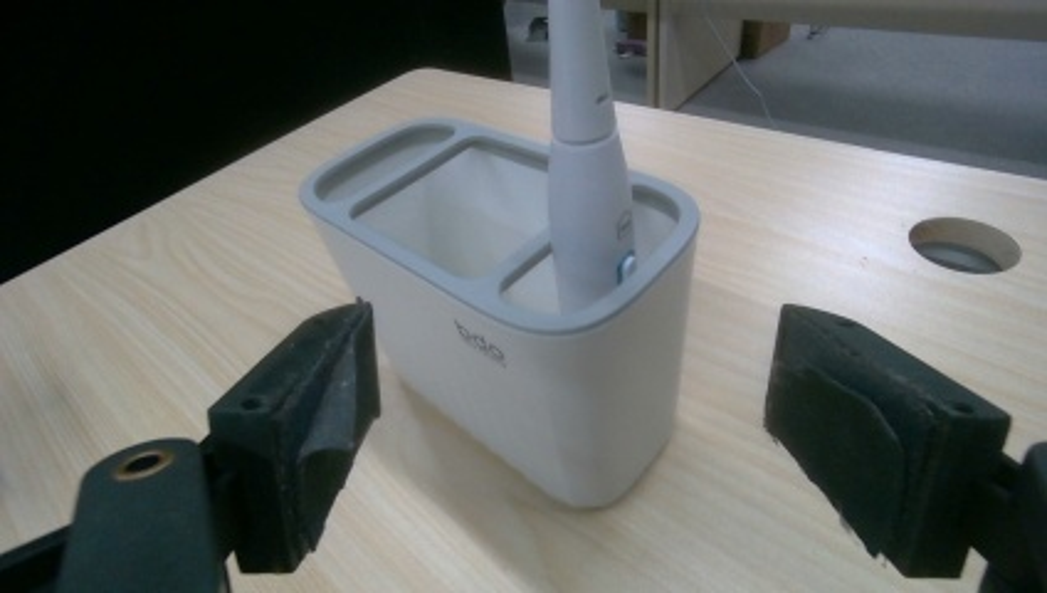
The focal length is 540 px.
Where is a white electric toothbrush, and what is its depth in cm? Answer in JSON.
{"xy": [591, 193], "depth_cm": 13.6}
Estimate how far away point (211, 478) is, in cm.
6.3
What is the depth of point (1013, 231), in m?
0.30
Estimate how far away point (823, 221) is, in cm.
32.7
